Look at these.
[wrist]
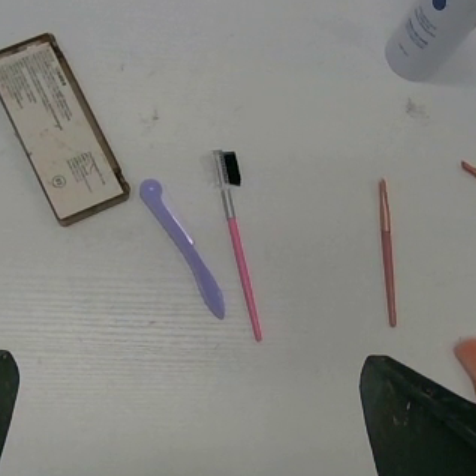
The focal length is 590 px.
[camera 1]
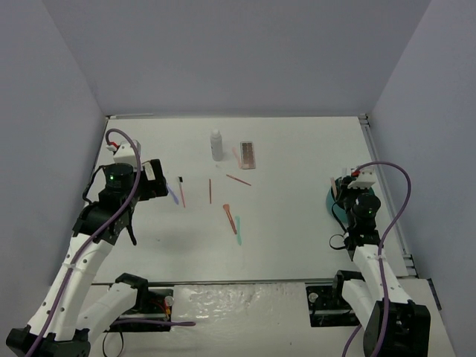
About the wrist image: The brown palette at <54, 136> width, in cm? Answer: 5.1 cm
